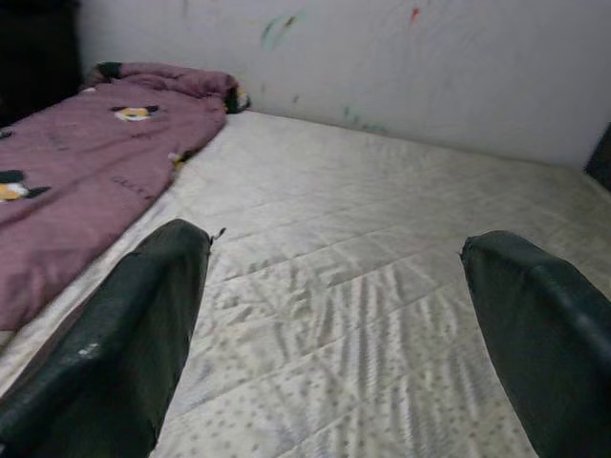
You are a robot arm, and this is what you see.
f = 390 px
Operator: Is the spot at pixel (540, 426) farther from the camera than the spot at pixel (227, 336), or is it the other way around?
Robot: The spot at pixel (227, 336)
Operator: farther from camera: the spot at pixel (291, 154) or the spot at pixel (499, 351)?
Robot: The spot at pixel (291, 154)
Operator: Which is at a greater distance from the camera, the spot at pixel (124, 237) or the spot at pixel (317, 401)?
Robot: The spot at pixel (124, 237)
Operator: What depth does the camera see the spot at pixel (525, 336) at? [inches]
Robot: 3.0 inches
